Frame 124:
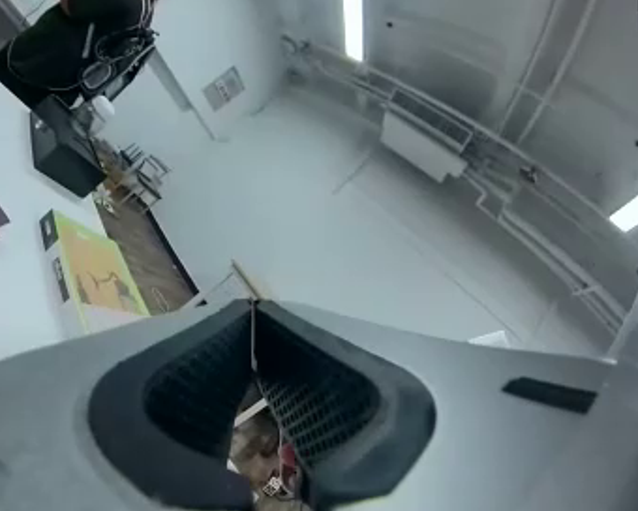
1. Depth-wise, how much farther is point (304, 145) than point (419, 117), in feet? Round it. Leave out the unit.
3
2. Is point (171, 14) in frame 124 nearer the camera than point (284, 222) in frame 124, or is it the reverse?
point (171, 14) in frame 124
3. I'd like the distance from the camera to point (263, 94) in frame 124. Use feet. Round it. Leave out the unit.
12
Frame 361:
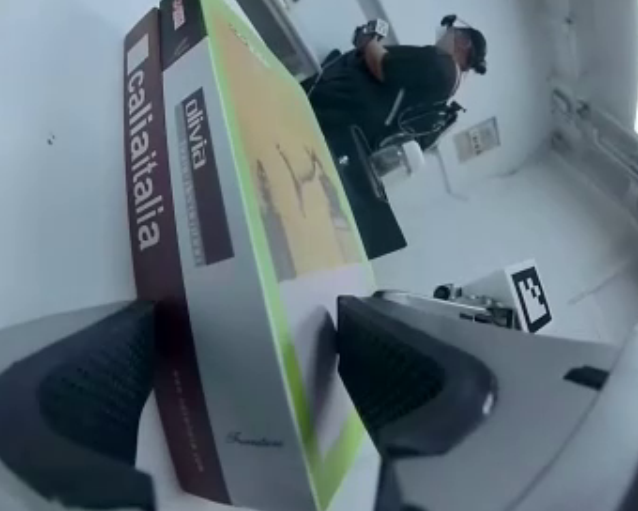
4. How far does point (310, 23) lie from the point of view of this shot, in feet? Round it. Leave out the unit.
7
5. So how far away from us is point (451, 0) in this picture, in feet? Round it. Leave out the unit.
6
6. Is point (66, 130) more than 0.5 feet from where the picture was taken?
No.
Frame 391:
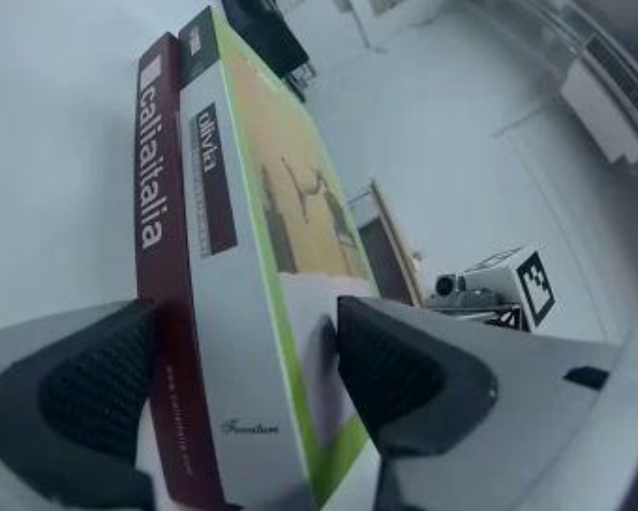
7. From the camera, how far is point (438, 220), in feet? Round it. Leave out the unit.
9
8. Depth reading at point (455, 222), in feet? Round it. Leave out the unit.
9
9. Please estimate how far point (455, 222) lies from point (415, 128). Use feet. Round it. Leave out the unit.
3
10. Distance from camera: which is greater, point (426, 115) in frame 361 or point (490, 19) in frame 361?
point (490, 19) in frame 361
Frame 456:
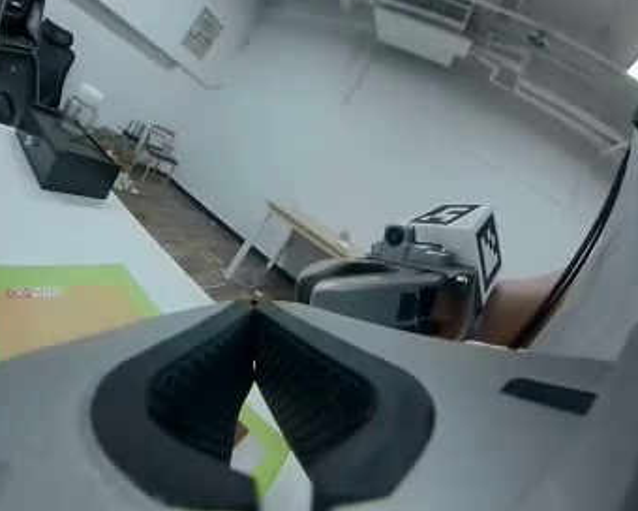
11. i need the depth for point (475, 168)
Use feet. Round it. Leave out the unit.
9
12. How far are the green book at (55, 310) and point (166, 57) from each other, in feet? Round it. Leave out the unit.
11
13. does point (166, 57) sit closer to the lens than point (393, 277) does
No.
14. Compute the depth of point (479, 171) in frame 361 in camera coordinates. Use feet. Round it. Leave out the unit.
11
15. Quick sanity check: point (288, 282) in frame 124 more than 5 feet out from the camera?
Yes.
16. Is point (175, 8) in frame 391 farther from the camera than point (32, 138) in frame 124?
No.
